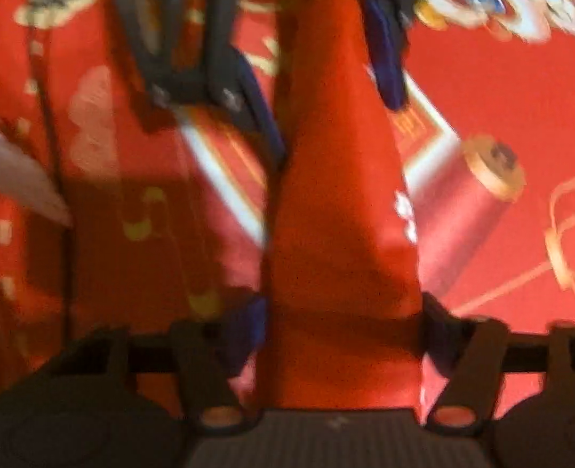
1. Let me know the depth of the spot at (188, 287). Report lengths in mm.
roughly 171 mm
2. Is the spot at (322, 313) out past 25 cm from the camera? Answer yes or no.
no
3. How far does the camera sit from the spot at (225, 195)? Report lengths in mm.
roughly 184 mm
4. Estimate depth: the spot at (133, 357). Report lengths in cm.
roughly 8.5 cm
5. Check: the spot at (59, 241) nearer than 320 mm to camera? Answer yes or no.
yes
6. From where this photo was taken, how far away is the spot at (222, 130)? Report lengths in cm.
roughly 19.1 cm
